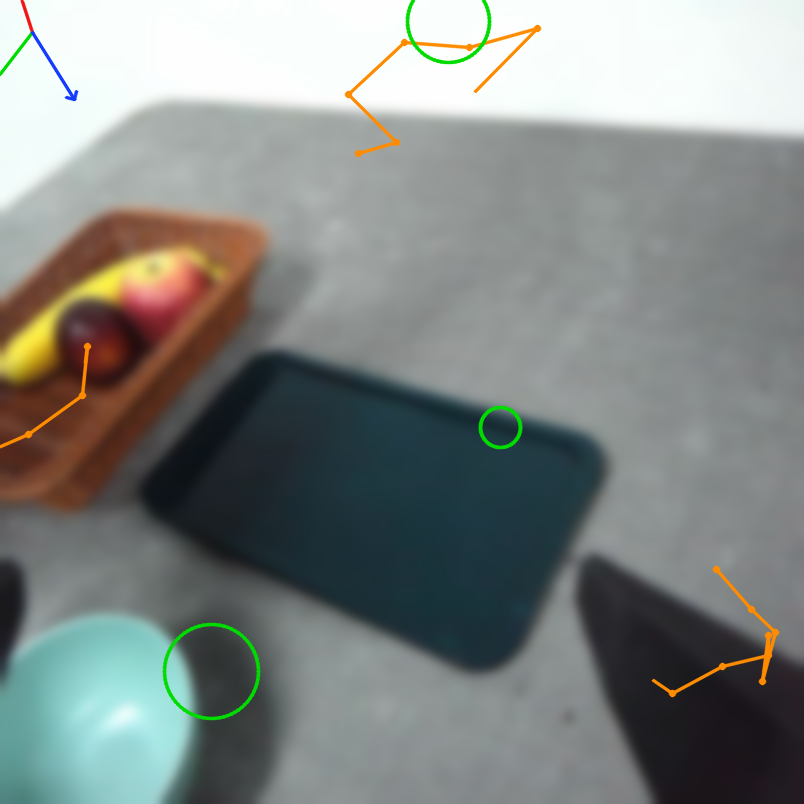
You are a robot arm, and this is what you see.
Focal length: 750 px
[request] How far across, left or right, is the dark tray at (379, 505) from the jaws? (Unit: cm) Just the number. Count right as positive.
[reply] +4.9
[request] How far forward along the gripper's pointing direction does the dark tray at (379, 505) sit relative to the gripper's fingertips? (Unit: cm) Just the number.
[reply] 30.6
